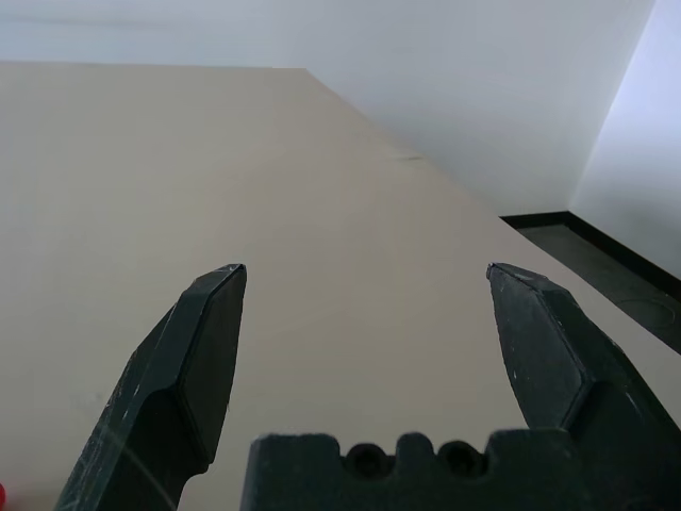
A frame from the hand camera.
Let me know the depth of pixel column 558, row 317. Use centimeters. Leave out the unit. 8.9
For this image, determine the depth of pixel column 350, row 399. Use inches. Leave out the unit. 8.0
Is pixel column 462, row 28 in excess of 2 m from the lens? no
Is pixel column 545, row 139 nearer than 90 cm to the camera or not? no
